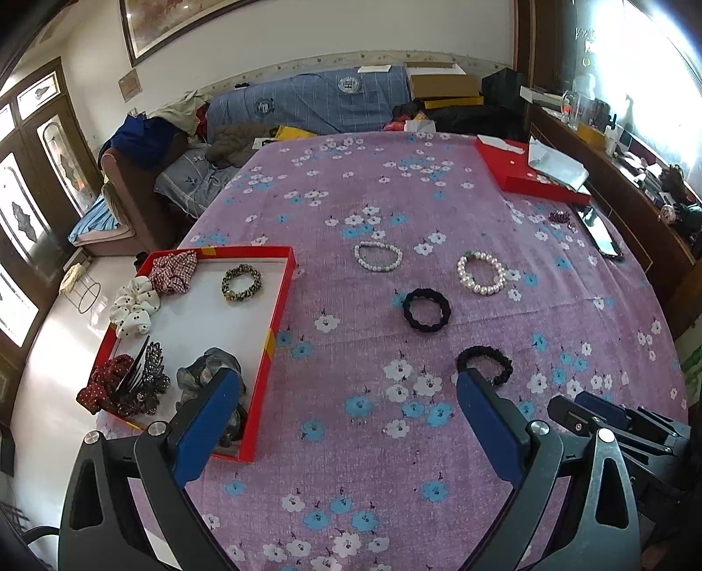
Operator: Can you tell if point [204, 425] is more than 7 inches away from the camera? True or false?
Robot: False
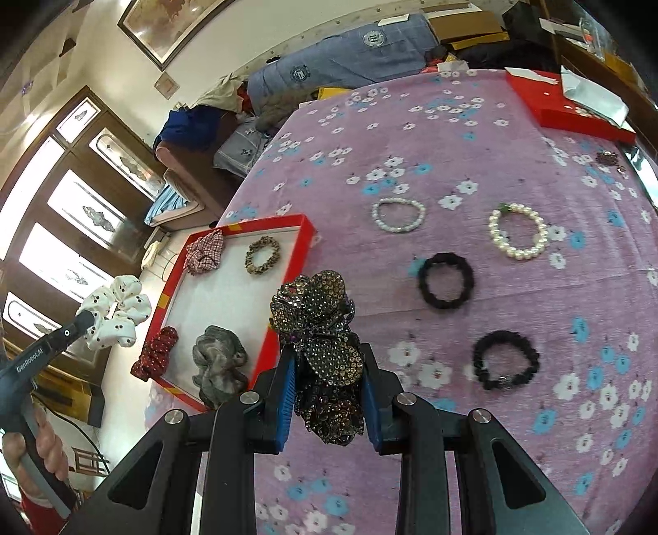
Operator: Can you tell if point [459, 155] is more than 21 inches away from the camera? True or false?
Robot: False
